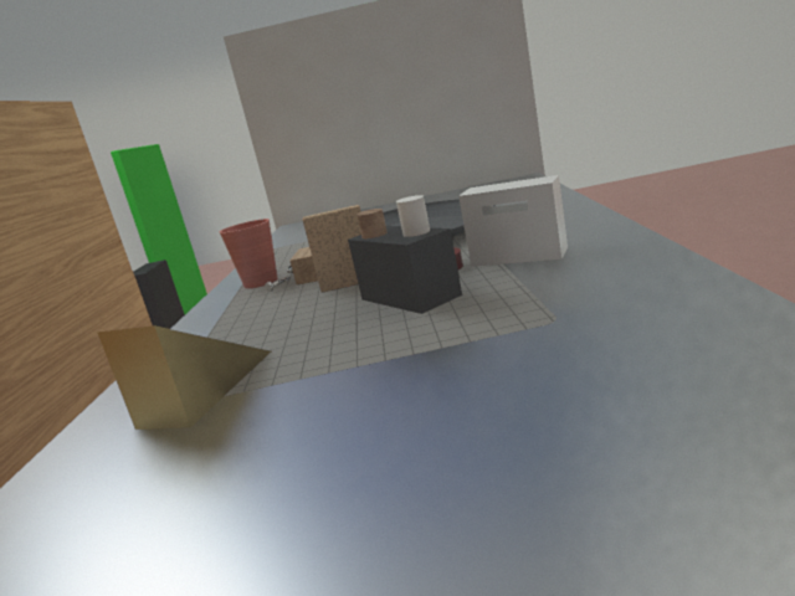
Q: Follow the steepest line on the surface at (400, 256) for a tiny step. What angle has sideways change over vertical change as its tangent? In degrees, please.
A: 0
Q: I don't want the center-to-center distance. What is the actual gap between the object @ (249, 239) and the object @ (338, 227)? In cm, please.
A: 11
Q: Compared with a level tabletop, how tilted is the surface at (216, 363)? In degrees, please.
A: 90
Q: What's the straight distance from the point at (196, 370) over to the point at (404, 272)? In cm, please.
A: 21
